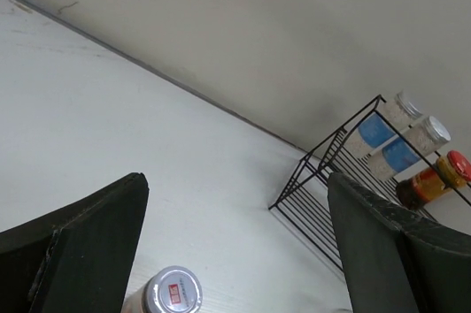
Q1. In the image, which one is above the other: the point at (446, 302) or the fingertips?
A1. the fingertips

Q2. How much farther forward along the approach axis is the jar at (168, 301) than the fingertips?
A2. around 1.6 cm

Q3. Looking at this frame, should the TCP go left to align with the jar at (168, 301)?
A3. yep

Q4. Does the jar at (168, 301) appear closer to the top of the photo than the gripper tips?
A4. nope

